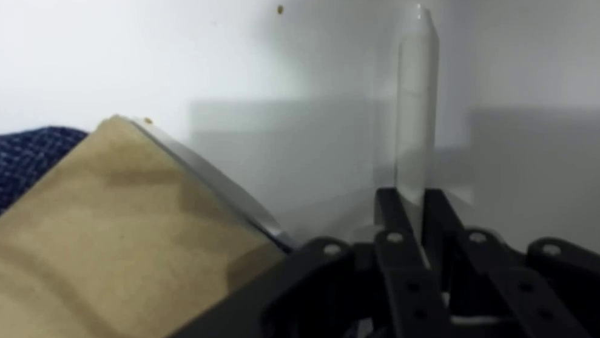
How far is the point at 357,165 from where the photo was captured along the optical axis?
0.166 meters

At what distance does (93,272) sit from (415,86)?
0.394ft

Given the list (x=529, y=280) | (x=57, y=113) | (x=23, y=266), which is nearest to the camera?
(x=529, y=280)

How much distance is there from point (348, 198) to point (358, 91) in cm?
4.0

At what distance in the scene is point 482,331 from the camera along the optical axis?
9.0 cm

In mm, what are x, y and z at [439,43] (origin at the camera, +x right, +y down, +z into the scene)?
(50, -44, 155)

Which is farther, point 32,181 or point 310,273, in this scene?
point 32,181

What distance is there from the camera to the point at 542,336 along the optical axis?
0.258ft

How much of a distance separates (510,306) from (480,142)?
0.088 metres

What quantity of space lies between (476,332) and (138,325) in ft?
0.345

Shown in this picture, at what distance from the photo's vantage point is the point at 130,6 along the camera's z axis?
0.508 feet

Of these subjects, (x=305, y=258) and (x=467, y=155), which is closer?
(x=305, y=258)

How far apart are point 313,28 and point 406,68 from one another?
0.116 feet

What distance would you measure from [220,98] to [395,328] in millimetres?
107

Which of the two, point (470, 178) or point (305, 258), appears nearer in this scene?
point (305, 258)

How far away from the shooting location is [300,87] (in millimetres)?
160

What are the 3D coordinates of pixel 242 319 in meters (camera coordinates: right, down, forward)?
(-0.012, 0.032, 0.095)

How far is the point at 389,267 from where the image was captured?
10.6 cm

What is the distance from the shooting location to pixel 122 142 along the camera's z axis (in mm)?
147

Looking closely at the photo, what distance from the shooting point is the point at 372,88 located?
16.0 cm

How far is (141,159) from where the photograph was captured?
0.148 m

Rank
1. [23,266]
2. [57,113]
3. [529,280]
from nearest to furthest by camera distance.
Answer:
[529,280], [23,266], [57,113]

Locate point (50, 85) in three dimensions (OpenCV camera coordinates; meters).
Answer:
(-0.086, -0.029, 0.161)
